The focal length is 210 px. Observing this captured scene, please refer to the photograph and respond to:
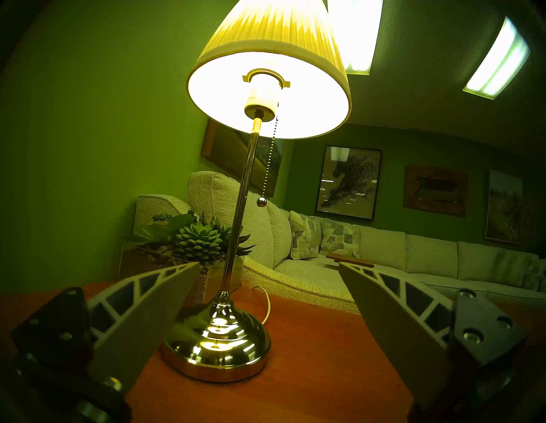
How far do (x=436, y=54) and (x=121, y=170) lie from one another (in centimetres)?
252.2

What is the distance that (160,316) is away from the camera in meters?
0.076

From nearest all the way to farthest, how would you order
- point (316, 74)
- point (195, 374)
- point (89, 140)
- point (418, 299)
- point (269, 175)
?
point (418, 299)
point (195, 374)
point (316, 74)
point (89, 140)
point (269, 175)

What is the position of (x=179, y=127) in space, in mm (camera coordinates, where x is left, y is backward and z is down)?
(400, -880, -366)

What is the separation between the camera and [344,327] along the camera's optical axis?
39.0cm

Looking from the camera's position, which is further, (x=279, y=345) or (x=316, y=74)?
(x=279, y=345)

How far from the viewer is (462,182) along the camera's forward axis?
2449 mm

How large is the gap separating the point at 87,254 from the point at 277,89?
71.3 centimetres

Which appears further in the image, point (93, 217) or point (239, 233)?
point (93, 217)

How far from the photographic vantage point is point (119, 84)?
22.89 inches

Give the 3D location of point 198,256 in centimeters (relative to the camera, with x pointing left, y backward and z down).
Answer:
(12.8, -36.7, 8.4)

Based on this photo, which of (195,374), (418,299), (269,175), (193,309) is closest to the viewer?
(418,299)

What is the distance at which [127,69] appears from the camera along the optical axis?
1.949 feet

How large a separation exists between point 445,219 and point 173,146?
3.208 m

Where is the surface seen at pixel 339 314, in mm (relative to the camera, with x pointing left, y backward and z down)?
(-158, -451, 238)

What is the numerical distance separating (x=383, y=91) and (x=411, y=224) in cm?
169.2

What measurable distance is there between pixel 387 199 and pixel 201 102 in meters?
2.911

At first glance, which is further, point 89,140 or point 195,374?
point 89,140

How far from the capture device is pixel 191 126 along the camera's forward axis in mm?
954

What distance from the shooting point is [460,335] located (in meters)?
0.040

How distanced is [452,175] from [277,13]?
340.3 cm

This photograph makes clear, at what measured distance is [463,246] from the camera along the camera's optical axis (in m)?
2.165

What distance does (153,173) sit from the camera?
2.571 feet
